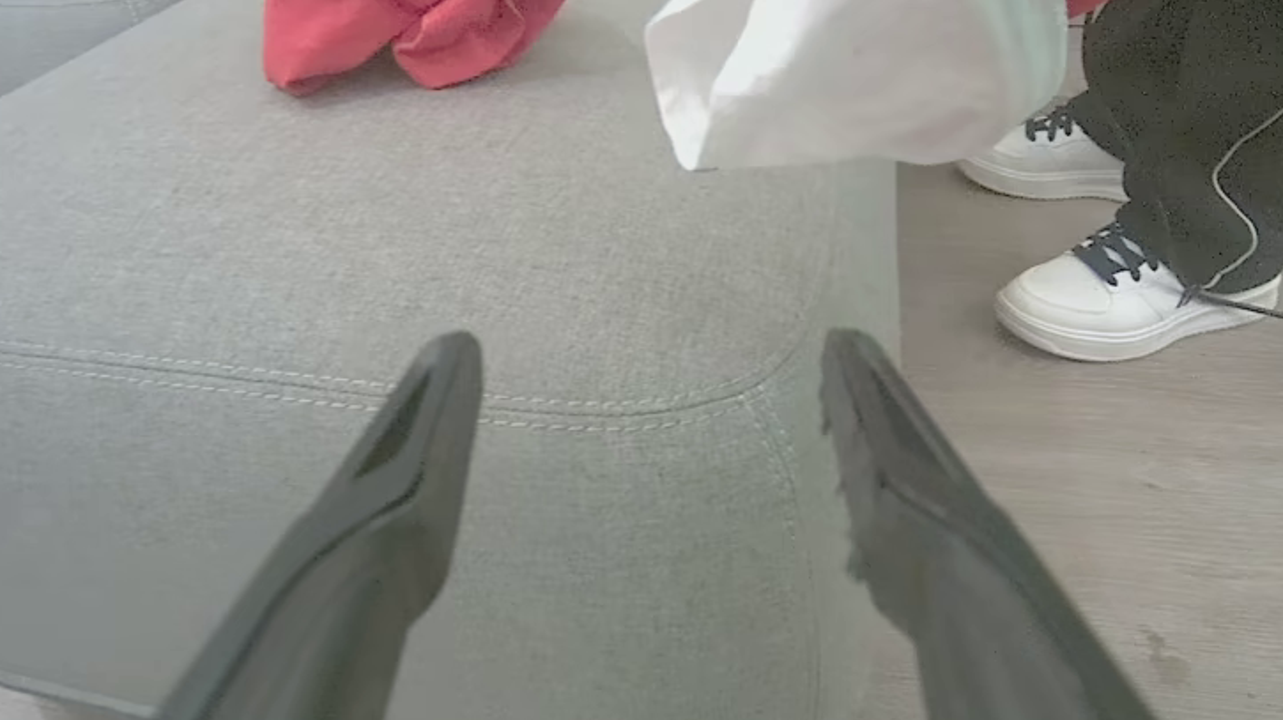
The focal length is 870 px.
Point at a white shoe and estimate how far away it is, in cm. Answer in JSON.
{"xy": [1094, 308], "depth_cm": 77.7}
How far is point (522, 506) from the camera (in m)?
0.298
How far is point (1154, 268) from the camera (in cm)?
78.2
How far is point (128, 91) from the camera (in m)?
0.458
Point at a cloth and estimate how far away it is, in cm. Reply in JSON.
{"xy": [1220, 43], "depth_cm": 67.7}
